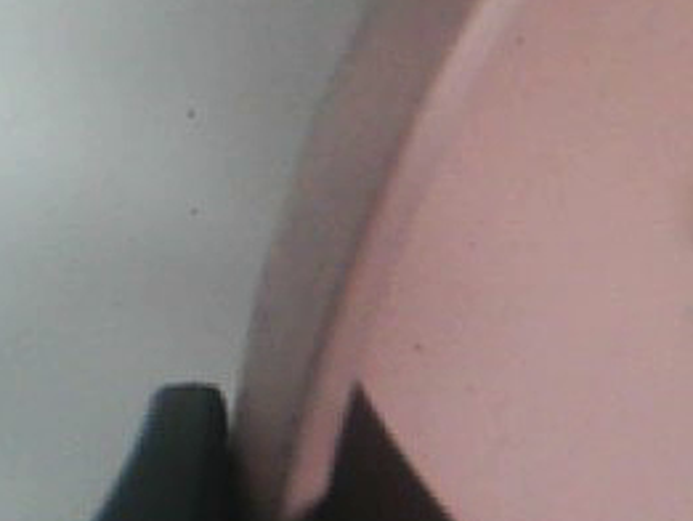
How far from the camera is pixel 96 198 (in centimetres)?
20.3

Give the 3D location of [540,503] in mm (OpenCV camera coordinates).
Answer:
(19, 24, 136)

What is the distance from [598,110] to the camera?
0.406 ft

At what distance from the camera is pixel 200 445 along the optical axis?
0.342 ft

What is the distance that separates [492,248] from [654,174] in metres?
0.02

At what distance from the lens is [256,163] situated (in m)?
0.22

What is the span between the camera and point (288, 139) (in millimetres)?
220

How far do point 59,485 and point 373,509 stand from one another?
0.432 ft

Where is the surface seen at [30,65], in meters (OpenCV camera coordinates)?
(-0.046, -0.028, 0.190)

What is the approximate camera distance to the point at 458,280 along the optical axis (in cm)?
12.2

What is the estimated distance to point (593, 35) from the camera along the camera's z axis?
0.393 ft

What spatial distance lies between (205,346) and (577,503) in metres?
0.10

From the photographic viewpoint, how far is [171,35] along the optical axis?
20.1 cm

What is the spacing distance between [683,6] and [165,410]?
59 mm

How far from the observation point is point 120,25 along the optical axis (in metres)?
0.20

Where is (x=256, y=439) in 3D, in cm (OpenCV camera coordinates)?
(-0.7, 1.3, 10.2)

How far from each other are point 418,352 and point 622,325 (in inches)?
0.95
